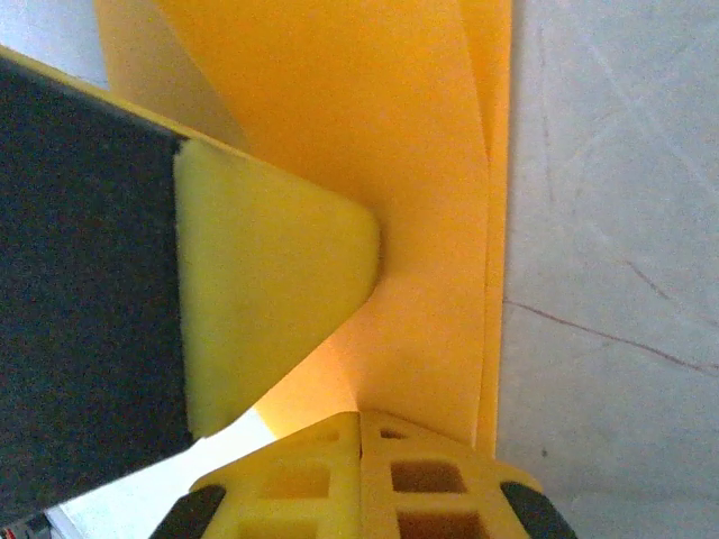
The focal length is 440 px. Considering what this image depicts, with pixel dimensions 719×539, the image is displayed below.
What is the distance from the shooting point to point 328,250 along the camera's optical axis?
63mm

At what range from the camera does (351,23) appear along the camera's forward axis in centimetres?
6.9

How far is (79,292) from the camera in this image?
42mm

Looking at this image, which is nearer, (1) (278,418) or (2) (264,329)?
(2) (264,329)

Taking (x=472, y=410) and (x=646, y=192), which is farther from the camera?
(x=472, y=410)

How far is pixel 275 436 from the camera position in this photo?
0.113 m

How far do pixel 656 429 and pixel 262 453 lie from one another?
59 millimetres

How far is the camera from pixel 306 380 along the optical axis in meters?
0.099

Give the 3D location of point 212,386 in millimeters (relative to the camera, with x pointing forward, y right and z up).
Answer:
(50, -16, -13)

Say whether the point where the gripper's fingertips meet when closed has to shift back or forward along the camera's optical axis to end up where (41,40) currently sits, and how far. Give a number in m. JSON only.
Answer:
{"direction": "forward", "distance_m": 0.031}

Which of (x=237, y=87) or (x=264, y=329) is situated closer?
(x=264, y=329)

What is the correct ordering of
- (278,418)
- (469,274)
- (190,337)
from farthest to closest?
(278,418) → (469,274) → (190,337)

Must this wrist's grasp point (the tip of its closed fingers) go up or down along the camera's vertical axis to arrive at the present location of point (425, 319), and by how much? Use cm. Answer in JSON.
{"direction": "up", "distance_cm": 2.7}

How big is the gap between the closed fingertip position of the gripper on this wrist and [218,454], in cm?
6.3

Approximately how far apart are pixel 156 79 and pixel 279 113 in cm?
3.8

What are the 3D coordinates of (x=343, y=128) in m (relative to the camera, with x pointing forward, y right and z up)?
(0.075, -0.002, 0.024)

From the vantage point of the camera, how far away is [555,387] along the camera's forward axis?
0.223ft

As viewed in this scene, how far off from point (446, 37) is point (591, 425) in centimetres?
6.1

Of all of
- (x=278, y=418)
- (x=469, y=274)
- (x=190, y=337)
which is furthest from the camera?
(x=278, y=418)

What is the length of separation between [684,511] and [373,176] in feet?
0.222

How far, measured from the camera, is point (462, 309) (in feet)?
0.236

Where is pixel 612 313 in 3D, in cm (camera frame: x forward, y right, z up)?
(6.0, 3.5, -0.6)

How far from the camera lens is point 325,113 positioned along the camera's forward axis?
0.077m

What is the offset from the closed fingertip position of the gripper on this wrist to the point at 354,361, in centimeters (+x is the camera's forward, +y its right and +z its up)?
(-0.5, -0.2, 1.7)

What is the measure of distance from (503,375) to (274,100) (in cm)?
6.4

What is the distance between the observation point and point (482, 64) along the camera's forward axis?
60 millimetres
